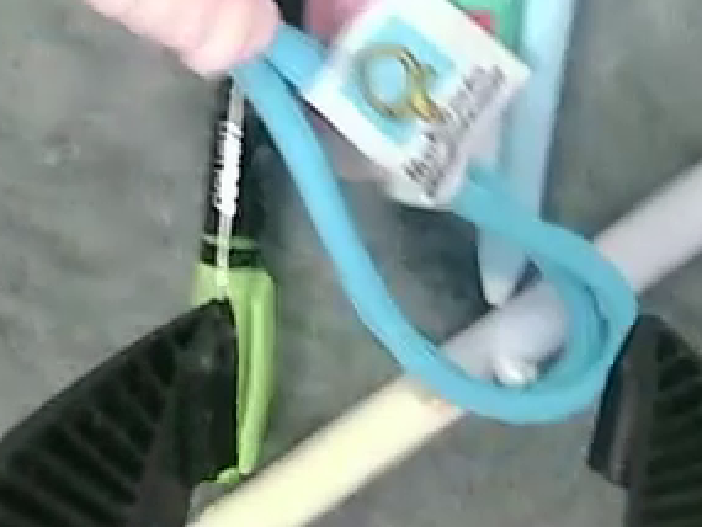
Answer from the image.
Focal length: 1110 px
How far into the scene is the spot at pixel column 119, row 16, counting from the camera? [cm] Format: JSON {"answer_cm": 15.5}
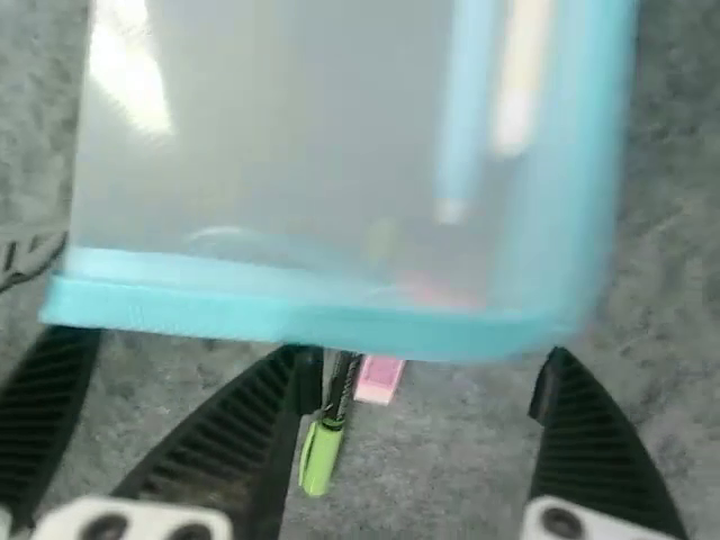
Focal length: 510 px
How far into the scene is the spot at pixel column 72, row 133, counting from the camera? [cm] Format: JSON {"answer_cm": 19.1}
